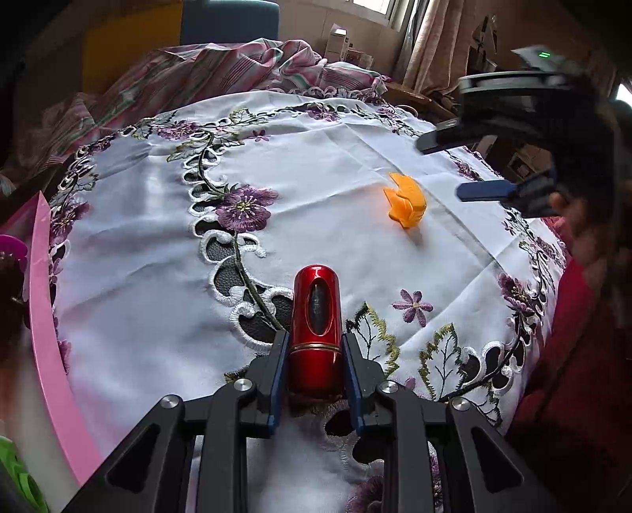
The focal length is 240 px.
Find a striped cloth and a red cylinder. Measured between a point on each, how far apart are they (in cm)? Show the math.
Striped cloth: pixel (170, 91), depth ~ 36.1 cm
Red cylinder: pixel (315, 360), depth ~ 9.8 cm
Gap across the image ~ 56.7 cm
Depth gap = 36.1 - 9.8 = 26.3 cm
Distance = sqrt(gap across the image**2 + depth gap**2) = sqrt(56.7**2 + 26.3**2) = 62.5 cm
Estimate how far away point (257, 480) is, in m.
0.077
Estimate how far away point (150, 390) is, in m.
0.090
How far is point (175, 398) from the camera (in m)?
0.064
